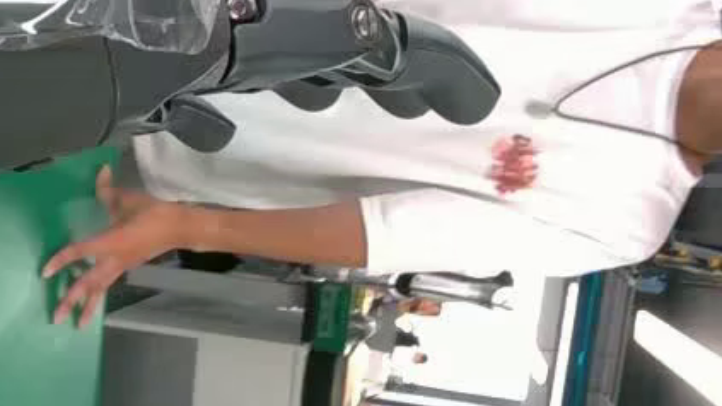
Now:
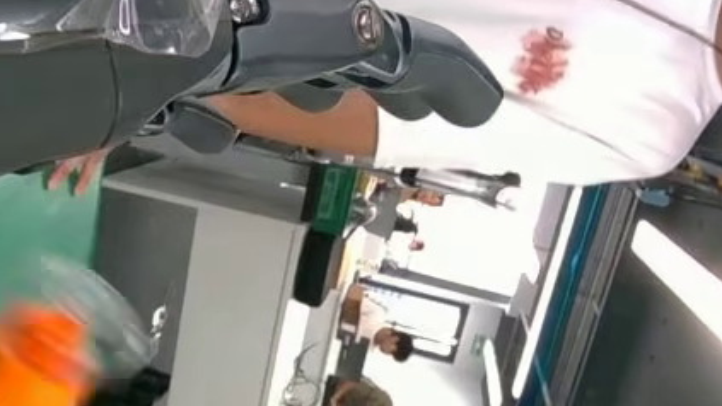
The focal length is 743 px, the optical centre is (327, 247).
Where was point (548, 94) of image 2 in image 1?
[524, 194]
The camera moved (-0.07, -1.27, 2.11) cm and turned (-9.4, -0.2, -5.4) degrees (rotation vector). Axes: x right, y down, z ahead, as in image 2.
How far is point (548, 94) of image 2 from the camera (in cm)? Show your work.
Match in image 1: (524, 194)
Lens distortion: small
Corrected for the turn = (524, 194) rotated by (9.4, 0.2, 5.4) degrees = (542, 89)
Shift in x = 542 − 548 = -6 px, too small to triangulate
Depth by eye ≈ 81.2 cm
